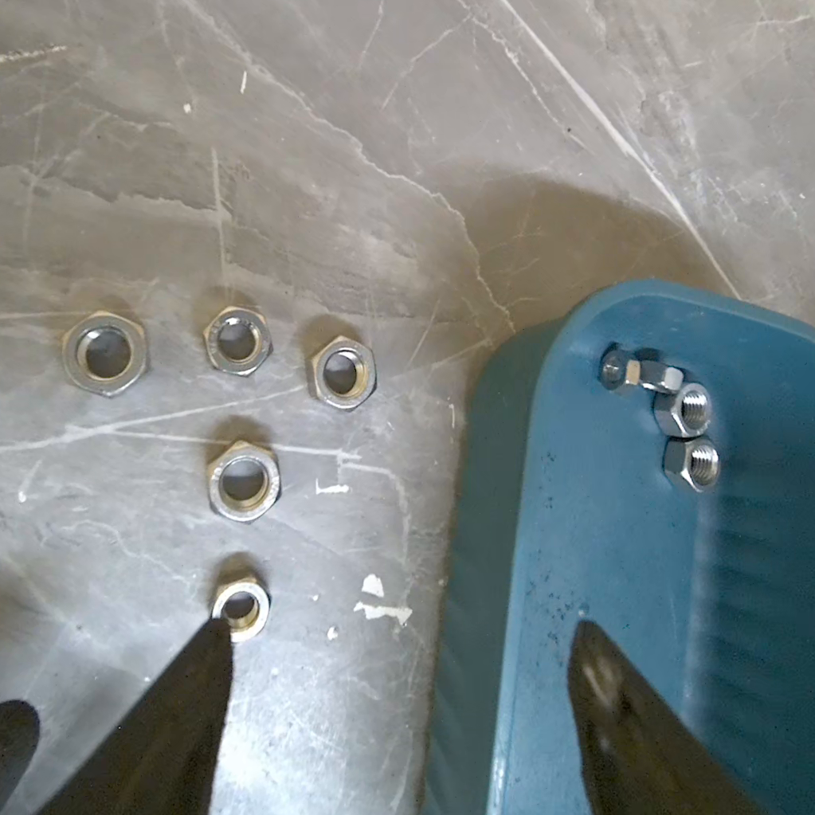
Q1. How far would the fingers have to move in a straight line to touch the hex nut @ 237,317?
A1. approx. 120 mm

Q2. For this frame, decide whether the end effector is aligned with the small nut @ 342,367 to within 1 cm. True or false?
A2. false

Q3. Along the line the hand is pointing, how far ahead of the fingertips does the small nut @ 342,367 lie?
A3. approx. 117 mm

